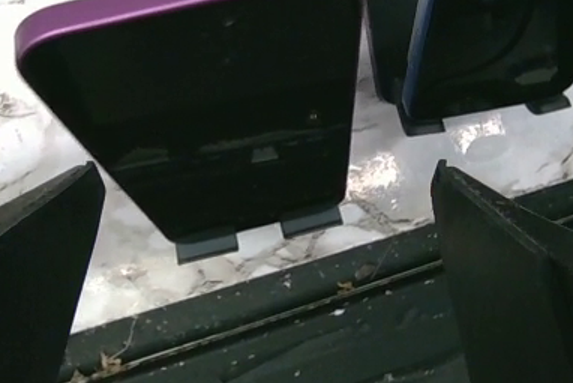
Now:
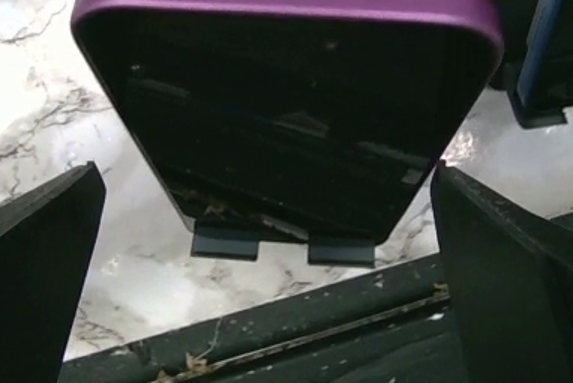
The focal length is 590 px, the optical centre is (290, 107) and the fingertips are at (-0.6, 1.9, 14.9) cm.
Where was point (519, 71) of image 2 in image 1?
[403, 84]
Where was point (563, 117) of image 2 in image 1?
[442, 126]
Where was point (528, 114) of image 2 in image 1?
[412, 123]
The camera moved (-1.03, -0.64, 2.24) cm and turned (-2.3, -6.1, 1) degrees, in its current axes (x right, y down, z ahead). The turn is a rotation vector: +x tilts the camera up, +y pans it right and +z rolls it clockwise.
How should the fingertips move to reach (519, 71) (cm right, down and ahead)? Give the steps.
Match in image 1: (403, 84)
Lens distortion: small
With the camera's turn undone = (403, 84) rotated by (2.3, 6.1, -1) degrees = (469, 57)
Shift in x = 469 - 519 = -50 px
Pixels from centre = 469 - 290 = 179 px
Depth = (focal length × move right - pixels from centre × move ahead) / shift = (590 × (-1.03) - 179 × 2.24) / (-50) = (-607.7 - 400.96) / (-50) = -1008.66 / (-50) = 20.2 cm
Right of the camera = (x - centre x) × depth / focal length = (519 - 290) × 20.2 / 590 = 7.8 cm
Down from the camera = (y - centre y) × depth / focal length = (71 - 107) × 20.2 / 590 = -1.2 cm
From the fingertips = (right, down, depth) - fingertips = (7.8, -1.2, 20.2) - (-0.6, 1.9, 14.9) = (8.4, -3.1, 5.3) cm
Between the fingers? no
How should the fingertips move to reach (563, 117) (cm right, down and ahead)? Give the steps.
Match in image 1: (442, 126)
Lens distortion: small
With the camera's turn undone = (442, 126) rotated by (2.3, 6.1, -1) degrees = (511, 99)
Shift in x = 511 - 563 = -52 px
Pixels from centre = 511 - 290 = 221 px
Depth = (focal length × move right - pixels from centre × move ahead) / shift = (590 × (-1.03) - 221 × 2.24) / (-52) = (-607.7 - 495.04) / (-52) = -1102.74 / (-52) = 21.2 cm
Right of the camera = (x - centre x) × depth / focal length = (563 - 290) × 21.2 / 590 = 9.8 cm
Down from the camera = (y - centre y) × depth / focal length = (117 - 107) × 21.2 / 590 = 0.4 cm
From the fingertips = (right, down, depth) - fingertips = (9.8, 0.4, 21.2) - (-0.6, 1.9, 14.9) = (10.4, -1.5, 6.3) cm
Between the fingers? no
